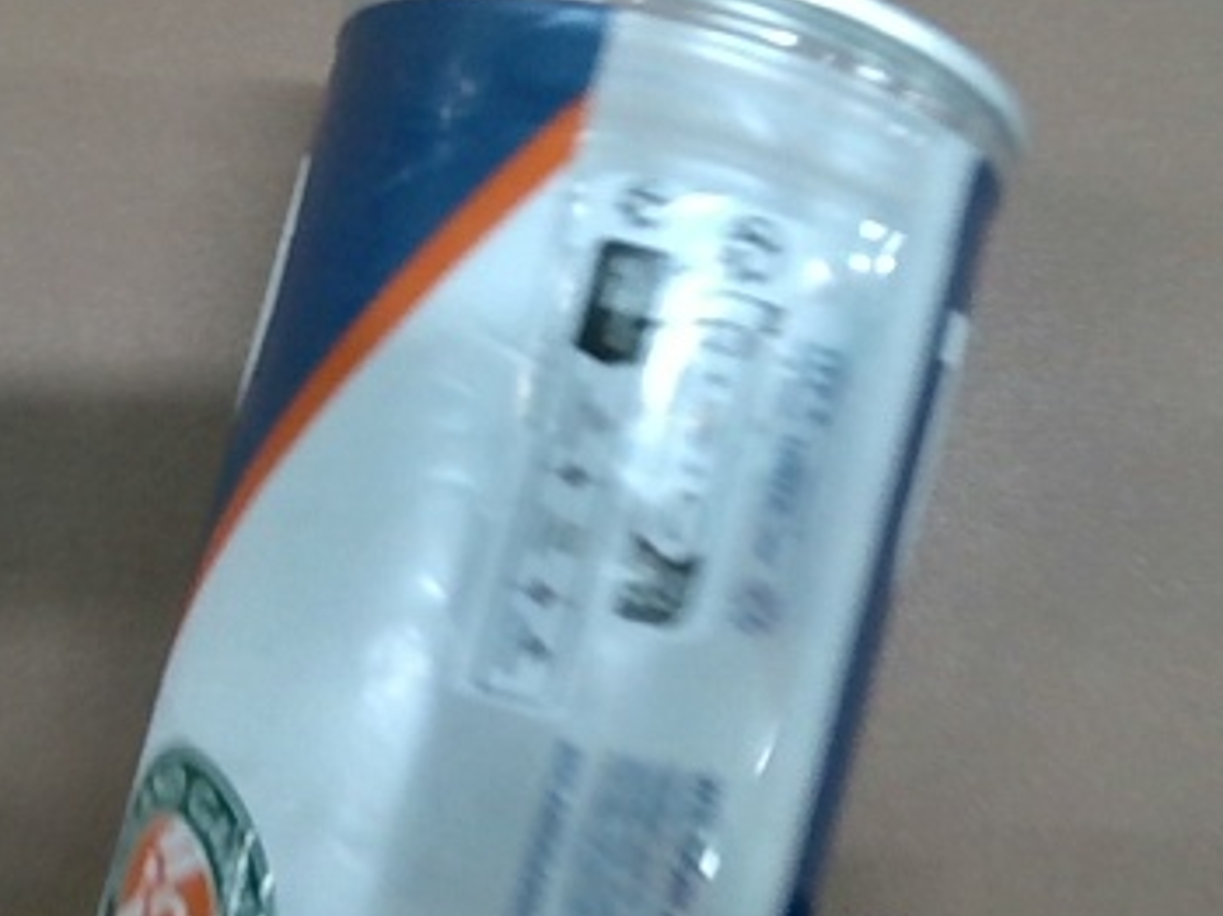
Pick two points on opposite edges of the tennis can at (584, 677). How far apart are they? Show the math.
True size ~ 6.5 cm
Edge pixels: (199, 573), (850, 750)
Size in pixels = sqrt((850 - 199)**2 + (750 - 573)**2) = 675 px
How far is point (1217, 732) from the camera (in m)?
0.197
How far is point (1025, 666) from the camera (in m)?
0.195
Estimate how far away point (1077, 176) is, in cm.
19.6
